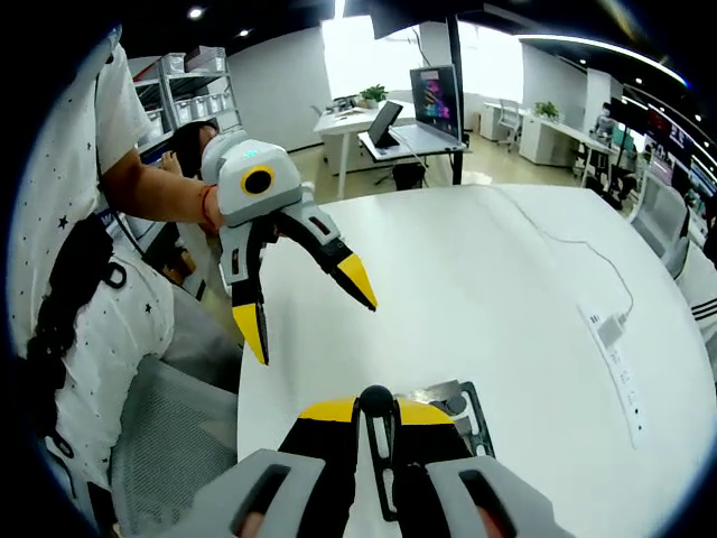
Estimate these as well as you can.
camera-to-pixel (439, 324) distance: 33 centimeters
camera-to-pixel (444, 392) distance: 22 centimeters
camera-to-pixel (202, 308) distance: 35 centimeters
camera-to-pixel (260, 120) distance: 309 centimeters
camera-to-pixel (267, 400) distance: 28 centimeters
camera-to-pixel (222, 428) distance: 25 centimeters
